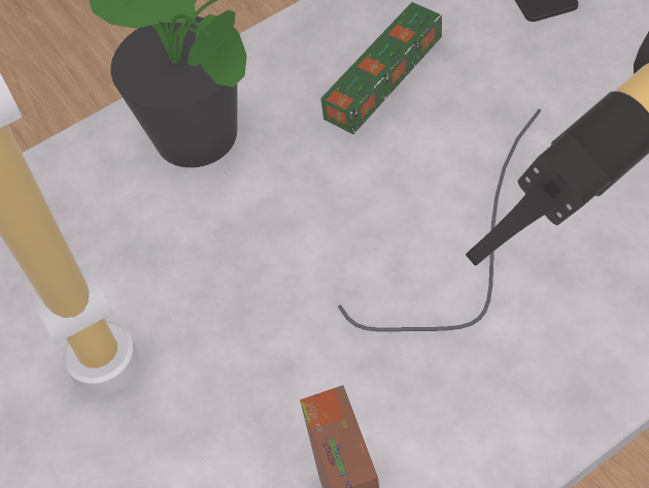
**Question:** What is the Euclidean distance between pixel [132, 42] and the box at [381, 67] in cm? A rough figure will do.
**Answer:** About 29 centimetres apart.

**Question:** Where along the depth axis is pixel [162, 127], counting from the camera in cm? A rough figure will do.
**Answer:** Estimated at 116 centimetres.

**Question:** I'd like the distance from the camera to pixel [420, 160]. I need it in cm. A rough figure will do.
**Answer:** Approximately 122 centimetres.

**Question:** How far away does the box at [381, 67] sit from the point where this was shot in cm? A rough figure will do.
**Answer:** Its depth is about 125 centimetres.

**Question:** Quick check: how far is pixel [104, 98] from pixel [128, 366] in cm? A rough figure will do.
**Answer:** It's about 164 centimetres.

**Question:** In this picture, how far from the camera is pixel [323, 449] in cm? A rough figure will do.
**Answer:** Approximately 84 centimetres.

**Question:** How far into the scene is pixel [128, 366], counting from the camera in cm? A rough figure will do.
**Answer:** The camera is 107 centimetres from pixel [128, 366].

